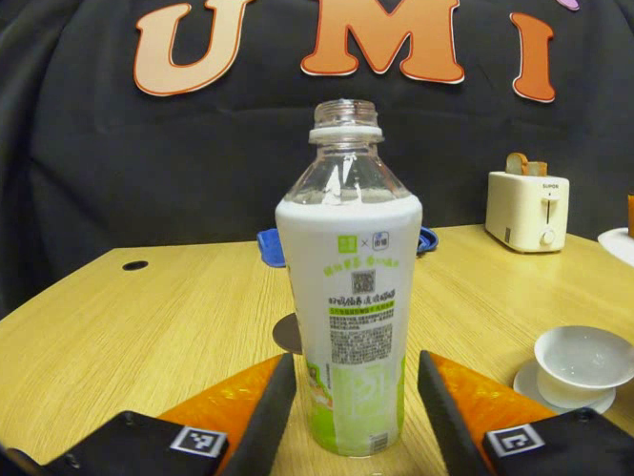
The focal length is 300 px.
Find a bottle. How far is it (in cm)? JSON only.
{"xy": [347, 213], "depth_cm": 9.5}
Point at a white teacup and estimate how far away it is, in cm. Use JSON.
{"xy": [588, 359], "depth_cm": 15.2}
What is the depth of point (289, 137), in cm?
55.8
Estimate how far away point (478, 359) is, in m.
0.219
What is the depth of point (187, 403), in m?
0.085
